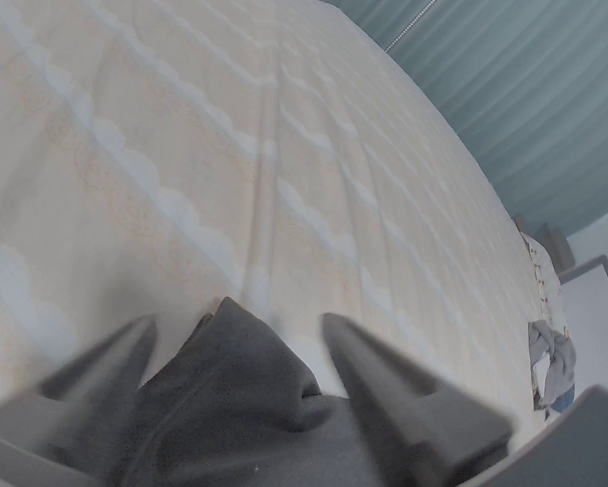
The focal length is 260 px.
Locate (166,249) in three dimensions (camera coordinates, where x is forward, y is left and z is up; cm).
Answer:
(10.6, 6.1, -0.5)

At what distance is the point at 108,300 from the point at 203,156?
95 millimetres

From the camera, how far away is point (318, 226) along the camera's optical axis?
18.0 centimetres

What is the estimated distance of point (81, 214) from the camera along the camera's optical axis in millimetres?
83

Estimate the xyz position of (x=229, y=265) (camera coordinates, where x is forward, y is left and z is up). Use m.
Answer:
(0.125, 0.036, -0.011)

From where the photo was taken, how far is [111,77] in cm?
10.9

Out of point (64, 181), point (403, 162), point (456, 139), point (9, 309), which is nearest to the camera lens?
point (9, 309)

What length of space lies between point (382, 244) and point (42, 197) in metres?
0.23

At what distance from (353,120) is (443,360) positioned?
277 millimetres

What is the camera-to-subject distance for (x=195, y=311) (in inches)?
4.18

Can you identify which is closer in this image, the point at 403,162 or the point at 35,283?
the point at 35,283

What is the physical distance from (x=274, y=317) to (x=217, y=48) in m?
0.24

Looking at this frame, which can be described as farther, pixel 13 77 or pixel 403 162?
pixel 403 162

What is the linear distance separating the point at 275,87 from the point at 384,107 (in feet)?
0.93

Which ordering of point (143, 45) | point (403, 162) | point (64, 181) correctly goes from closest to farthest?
point (64, 181) < point (143, 45) < point (403, 162)

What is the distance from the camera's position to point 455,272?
1.076 ft

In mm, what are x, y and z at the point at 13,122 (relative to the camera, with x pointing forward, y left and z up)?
(64, 138, 53)

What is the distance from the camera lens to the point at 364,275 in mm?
195

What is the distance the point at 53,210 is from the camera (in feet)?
0.24

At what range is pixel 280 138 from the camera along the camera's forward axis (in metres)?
0.19

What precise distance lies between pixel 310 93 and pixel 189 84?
5.94 inches

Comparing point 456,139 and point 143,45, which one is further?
point 456,139

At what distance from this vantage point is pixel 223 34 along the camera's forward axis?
0.682ft
